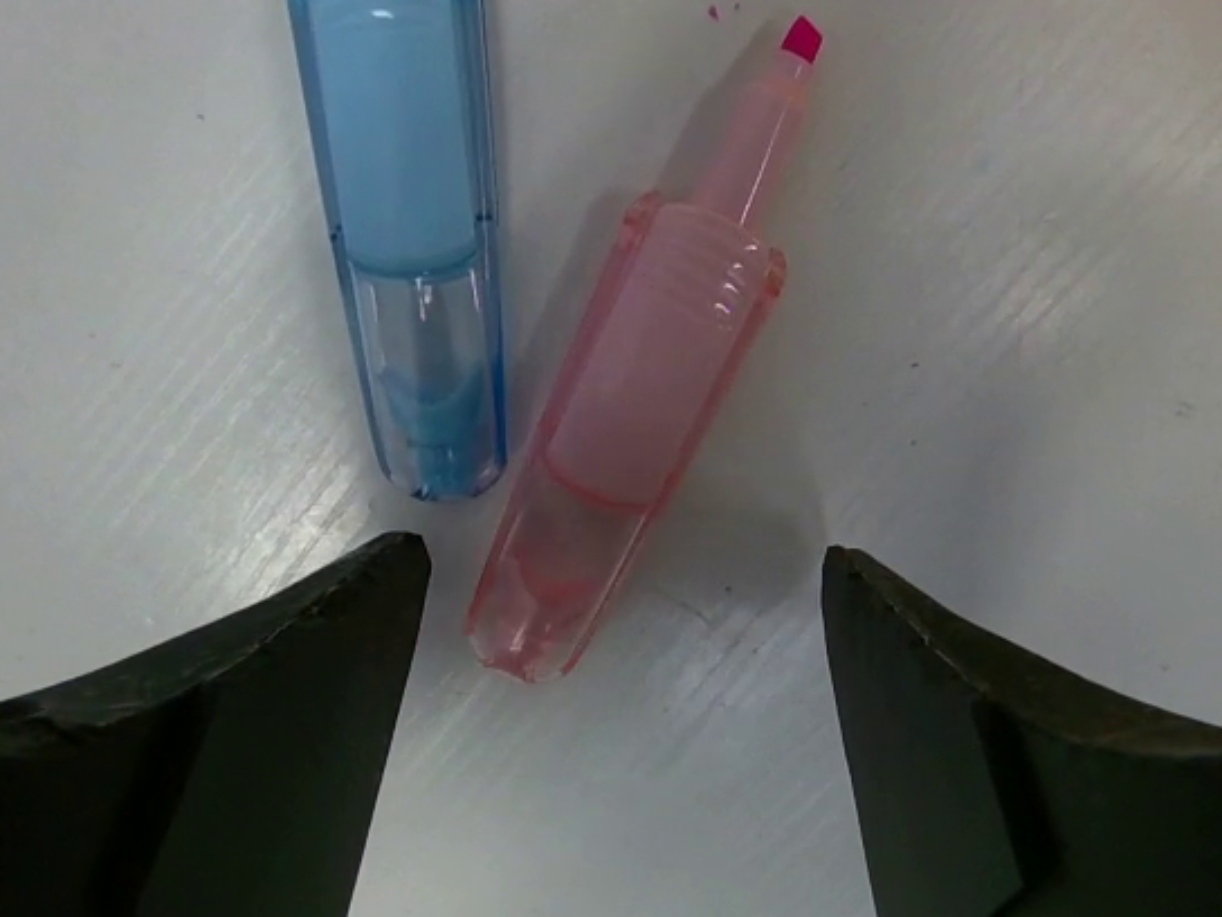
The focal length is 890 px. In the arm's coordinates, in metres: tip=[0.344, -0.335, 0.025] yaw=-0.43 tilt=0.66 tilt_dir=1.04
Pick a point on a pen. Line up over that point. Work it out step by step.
Pen: pixel (690, 282)
Going straight down, the gripper lands at: (617, 562)
Error right in the picture ~ 0.011 m
Error up in the picture ~ 0.047 m
Picture right, in the arm's axes = (cos(yaw), sin(yaw)) = (cos(-0.43), sin(-0.43)) = (0.909, -0.417)
Picture up, in the arm's axes = (-sin(yaw), cos(yaw)) = (0.417, 0.909)
Move = error right * picture right + error up * picture up = 0.011 * (0.909, -0.417) + 0.047 * (0.417, 0.909) = (0.030, 0.038) m
Goal = tip + move = (0.344, -0.335) + (0.030, 0.038) = (0.374, -0.297) m
Distance to move = sqrt(0.030**2 + 0.038**2) = 0.048 m
Lined up before moving (within 0.02 m)? 0.048 >= 0.02, so no
